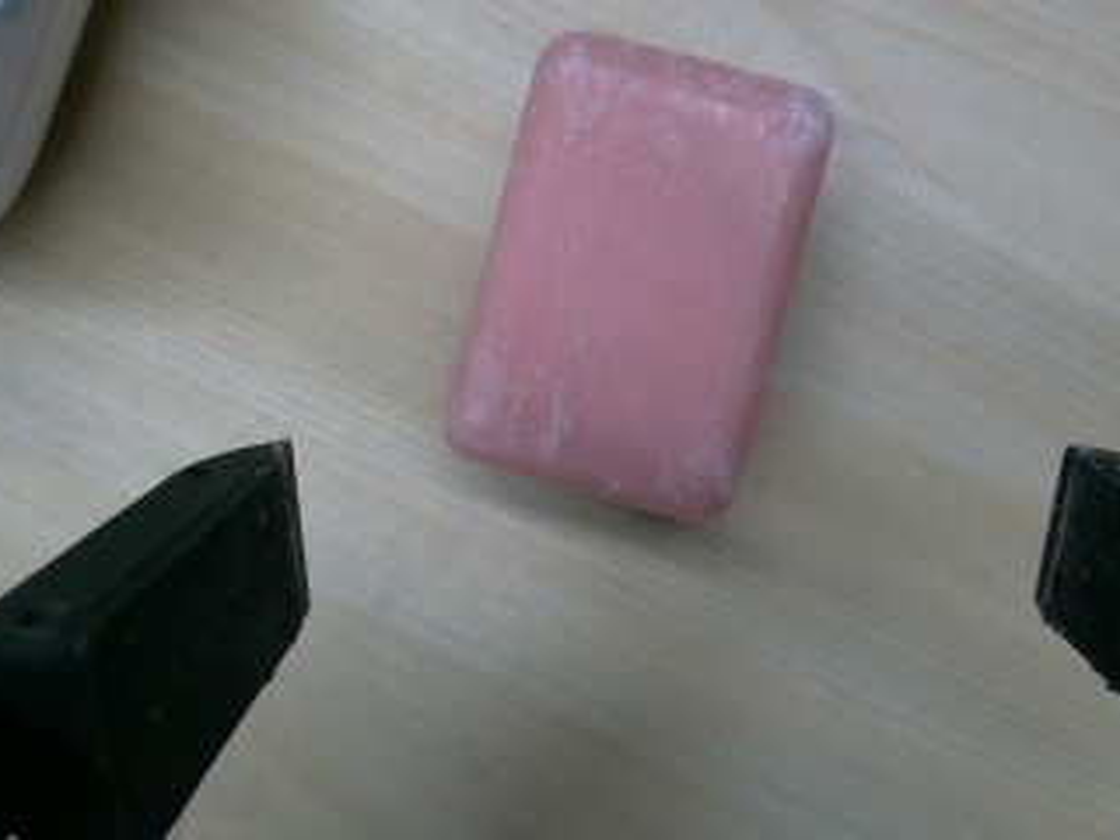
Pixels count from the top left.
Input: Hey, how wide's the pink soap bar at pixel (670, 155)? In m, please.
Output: approximately 0.049 m
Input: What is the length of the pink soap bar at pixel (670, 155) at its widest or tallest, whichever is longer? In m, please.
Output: approximately 0.073 m
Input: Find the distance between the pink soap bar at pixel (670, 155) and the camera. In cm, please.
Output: approximately 12.5 cm
